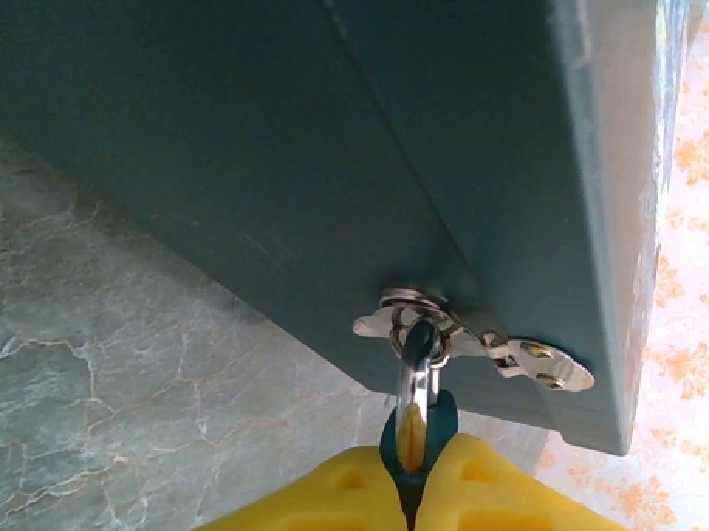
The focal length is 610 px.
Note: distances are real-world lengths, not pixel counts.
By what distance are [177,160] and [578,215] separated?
0.050 metres

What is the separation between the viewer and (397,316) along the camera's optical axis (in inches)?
3.67

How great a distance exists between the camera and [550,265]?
0.068 metres

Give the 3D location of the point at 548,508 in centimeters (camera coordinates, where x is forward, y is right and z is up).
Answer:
(7.1, 2.3, -2.9)

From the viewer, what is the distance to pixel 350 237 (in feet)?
0.267

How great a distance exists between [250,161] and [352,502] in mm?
43

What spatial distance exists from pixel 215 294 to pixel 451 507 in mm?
101

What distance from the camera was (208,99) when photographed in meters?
0.063

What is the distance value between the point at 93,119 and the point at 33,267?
54 mm

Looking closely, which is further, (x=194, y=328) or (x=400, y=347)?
(x=194, y=328)

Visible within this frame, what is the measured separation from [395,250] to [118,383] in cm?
9.1

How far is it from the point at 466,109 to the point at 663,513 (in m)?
0.643

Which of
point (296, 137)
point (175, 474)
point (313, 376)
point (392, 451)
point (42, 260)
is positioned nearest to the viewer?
point (296, 137)

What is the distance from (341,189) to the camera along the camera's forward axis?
0.070 meters

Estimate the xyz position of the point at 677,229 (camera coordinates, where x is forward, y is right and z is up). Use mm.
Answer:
(608, 336, 37)

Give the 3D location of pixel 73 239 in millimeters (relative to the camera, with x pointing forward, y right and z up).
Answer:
(123, -55, 5)

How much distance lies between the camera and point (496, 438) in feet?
1.357

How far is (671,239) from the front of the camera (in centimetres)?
60.9

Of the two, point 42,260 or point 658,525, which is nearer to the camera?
point 42,260

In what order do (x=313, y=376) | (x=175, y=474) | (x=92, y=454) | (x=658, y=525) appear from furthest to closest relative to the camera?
1. (x=658, y=525)
2. (x=313, y=376)
3. (x=175, y=474)
4. (x=92, y=454)

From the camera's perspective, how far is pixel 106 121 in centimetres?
7.6

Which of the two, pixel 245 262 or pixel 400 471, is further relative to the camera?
pixel 245 262

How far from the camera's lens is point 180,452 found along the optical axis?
0.167 metres
